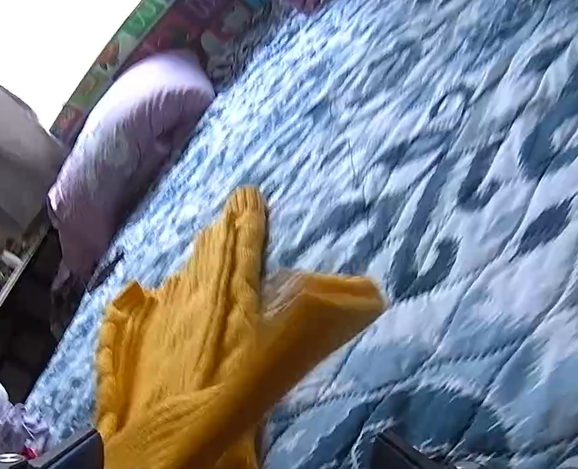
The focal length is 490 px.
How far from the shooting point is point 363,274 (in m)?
0.276

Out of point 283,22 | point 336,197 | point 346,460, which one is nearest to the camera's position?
point 346,460

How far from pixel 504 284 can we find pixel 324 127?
324 millimetres

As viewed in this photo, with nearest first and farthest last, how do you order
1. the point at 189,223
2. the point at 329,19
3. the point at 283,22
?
the point at 189,223, the point at 329,19, the point at 283,22

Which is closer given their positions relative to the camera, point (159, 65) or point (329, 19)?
point (329, 19)

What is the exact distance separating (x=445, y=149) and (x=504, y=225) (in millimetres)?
92

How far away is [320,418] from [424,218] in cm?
12.1

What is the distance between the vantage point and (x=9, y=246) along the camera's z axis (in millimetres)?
1897

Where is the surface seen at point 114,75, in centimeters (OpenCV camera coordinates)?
(-64.0, -62.8, 172.9)

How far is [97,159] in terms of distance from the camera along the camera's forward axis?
4.289 feet

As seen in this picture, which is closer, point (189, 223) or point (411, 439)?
point (411, 439)

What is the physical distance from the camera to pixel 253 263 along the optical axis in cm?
37.9

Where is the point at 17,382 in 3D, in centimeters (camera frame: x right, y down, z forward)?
(-126.8, 65.7, 197.7)

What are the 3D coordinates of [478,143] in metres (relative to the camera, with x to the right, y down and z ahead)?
(0.109, -0.055, 0.268)

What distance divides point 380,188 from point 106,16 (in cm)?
172.6

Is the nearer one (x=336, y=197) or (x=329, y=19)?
(x=336, y=197)

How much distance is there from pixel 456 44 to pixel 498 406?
12.62 inches

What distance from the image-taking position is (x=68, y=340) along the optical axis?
0.998 m

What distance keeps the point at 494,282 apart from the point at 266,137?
475 mm

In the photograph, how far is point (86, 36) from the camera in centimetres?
168.8

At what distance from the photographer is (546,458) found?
128mm

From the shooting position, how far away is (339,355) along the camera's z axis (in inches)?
9.75

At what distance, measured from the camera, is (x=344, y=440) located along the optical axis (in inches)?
7.97
